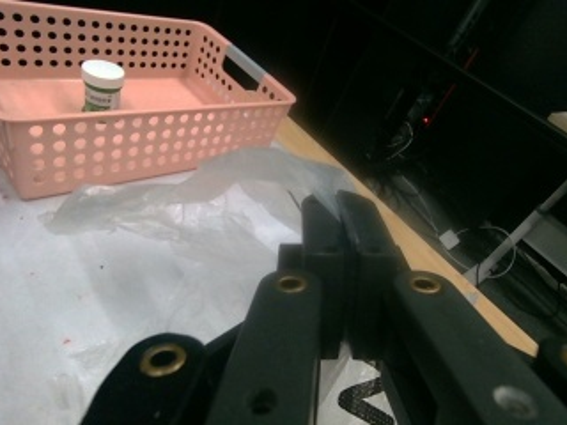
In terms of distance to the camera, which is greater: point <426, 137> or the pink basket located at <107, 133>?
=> Point <426, 137>
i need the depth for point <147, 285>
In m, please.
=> Approximately 0.302 meters
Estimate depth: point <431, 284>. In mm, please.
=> Approximately 70 millimeters
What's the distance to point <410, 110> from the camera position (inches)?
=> Approximately 71.5 inches
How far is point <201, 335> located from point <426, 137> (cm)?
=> Approximately 194.2 centimeters
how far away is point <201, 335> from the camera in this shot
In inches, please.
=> Approximately 10.9 inches
